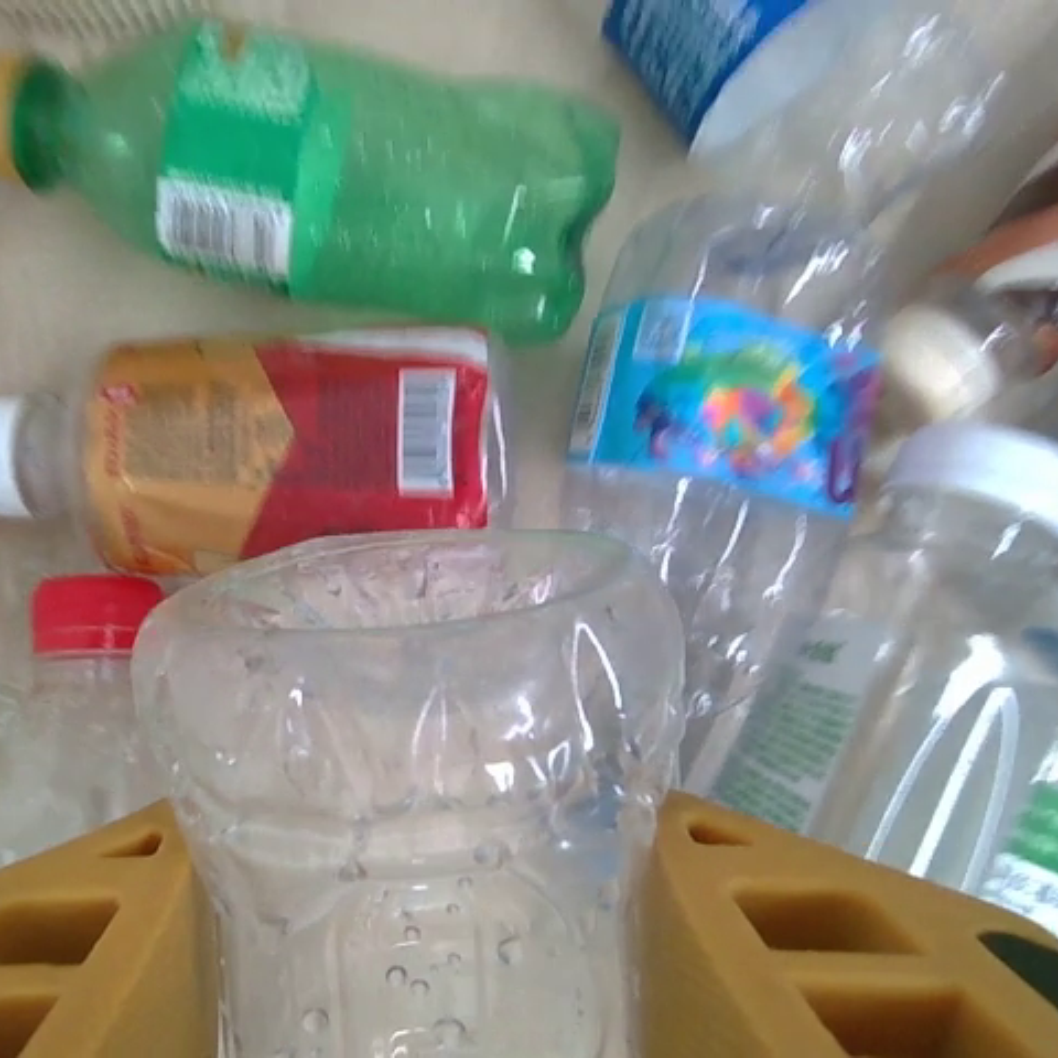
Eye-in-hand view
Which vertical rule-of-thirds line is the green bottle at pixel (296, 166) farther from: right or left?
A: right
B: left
A

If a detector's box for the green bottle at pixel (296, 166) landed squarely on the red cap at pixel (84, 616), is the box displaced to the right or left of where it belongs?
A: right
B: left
B

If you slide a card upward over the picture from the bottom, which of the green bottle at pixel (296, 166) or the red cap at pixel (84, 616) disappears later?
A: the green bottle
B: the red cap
A

